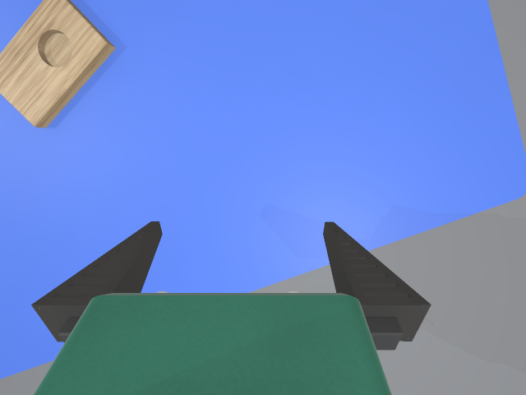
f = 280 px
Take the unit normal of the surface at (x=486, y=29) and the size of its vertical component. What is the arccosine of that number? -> 0°.
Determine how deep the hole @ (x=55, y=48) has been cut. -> 0.005 m.
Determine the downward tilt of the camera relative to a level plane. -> 81°.
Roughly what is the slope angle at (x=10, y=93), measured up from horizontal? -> 0°.
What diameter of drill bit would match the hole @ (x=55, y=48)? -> 0.020 m.
